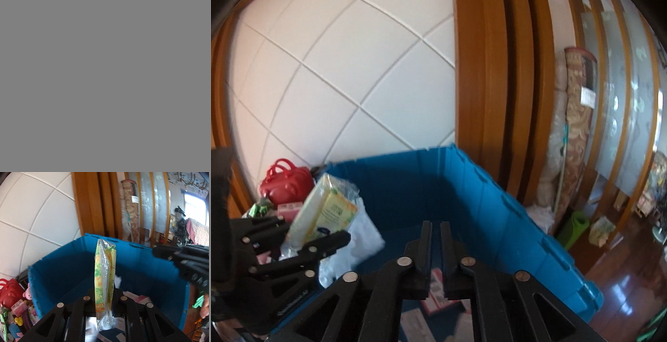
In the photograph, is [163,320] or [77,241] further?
[77,241]

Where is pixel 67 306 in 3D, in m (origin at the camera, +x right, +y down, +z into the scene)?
(-0.037, 0.048, 0.068)

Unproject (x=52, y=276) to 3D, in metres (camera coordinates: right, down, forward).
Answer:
(-0.268, 0.101, 0.376)

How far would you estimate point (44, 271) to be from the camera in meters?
0.337

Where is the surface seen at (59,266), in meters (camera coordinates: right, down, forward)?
(-0.232, 0.047, 0.400)

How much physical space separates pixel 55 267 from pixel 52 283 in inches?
3.44

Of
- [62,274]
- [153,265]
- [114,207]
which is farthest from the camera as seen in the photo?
[114,207]

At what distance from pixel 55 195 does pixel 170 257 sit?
2.400ft

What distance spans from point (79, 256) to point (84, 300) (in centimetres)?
43.2

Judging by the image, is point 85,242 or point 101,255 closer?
point 101,255

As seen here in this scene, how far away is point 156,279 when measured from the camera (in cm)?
30.3

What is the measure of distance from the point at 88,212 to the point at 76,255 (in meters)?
0.327

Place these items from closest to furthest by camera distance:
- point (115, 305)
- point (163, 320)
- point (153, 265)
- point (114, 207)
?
1. point (163, 320)
2. point (115, 305)
3. point (153, 265)
4. point (114, 207)

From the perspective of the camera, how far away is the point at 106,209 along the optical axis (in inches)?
23.52

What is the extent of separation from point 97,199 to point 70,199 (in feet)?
0.717

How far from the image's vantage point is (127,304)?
6.6 cm

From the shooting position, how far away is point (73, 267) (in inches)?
18.33

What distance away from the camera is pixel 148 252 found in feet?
0.945

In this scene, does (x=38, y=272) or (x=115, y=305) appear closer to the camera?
(x=115, y=305)

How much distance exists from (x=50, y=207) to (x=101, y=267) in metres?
0.669

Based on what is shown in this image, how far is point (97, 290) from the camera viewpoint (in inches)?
2.87

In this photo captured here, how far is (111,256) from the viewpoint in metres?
0.085

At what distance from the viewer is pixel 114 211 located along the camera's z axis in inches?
24.98
